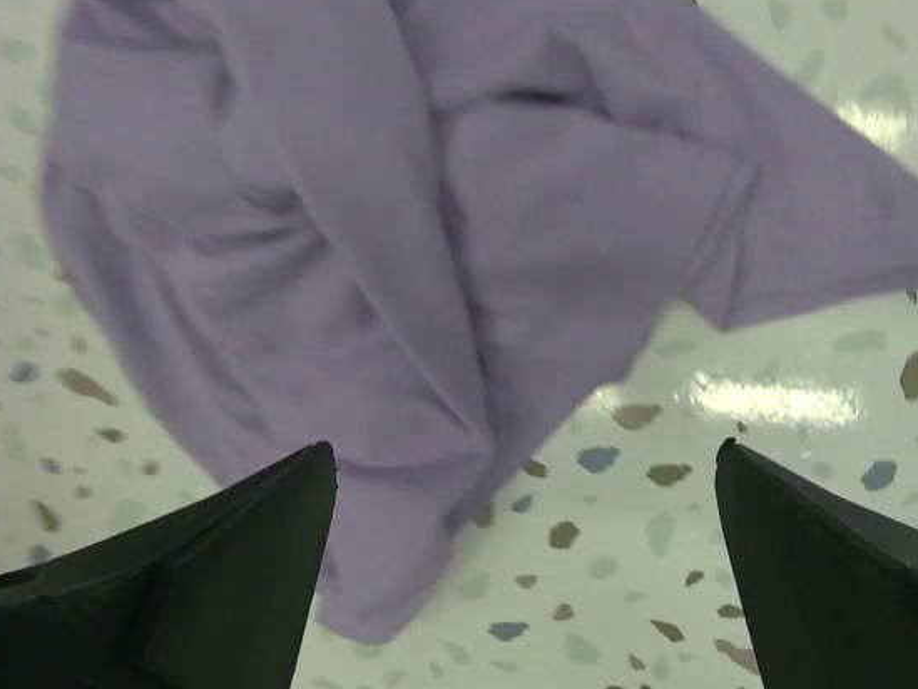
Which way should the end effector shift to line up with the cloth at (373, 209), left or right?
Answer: Left
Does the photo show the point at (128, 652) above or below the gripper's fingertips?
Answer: Below
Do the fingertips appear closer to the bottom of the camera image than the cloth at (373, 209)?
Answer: Yes
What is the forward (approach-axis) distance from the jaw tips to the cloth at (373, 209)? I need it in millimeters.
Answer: 99 millimeters
